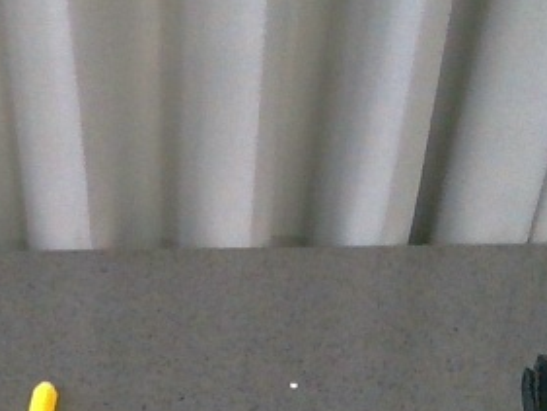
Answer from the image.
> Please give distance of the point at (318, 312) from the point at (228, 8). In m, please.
0.238 metres
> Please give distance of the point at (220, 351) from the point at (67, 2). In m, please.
0.272 metres
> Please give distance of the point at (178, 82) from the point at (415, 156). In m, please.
0.201 metres
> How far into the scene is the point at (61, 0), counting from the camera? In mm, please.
539 millimetres
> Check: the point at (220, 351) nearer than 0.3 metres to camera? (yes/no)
no
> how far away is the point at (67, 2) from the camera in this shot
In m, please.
0.540 metres
